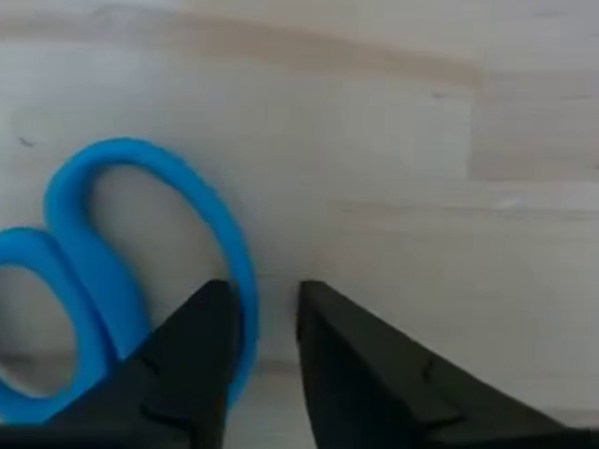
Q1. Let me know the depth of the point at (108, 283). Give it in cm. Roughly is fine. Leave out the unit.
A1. 10

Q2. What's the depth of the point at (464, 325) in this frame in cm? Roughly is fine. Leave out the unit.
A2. 12

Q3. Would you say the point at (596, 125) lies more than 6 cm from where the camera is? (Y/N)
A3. Y

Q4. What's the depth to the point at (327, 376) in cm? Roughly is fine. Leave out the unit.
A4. 9

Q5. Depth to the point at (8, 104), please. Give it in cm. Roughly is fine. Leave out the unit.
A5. 10

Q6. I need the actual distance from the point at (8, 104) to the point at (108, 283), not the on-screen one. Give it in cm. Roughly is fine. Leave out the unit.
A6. 4

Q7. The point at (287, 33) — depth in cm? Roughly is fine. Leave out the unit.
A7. 11

